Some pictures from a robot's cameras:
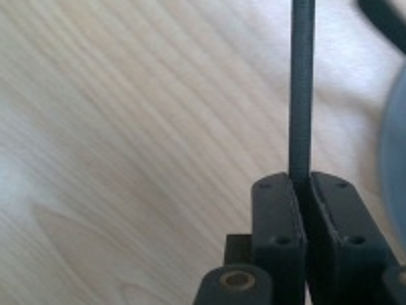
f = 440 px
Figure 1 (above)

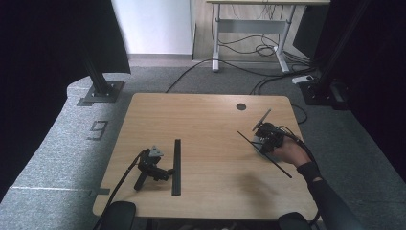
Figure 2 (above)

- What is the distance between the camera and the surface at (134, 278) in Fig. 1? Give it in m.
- 0.216 m
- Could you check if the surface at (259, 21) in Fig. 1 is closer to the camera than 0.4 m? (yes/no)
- Yes
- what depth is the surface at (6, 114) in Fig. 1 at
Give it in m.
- 0.218 m
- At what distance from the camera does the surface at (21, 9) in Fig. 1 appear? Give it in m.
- 0.215 m
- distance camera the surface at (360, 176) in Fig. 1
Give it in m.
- 0.203 m
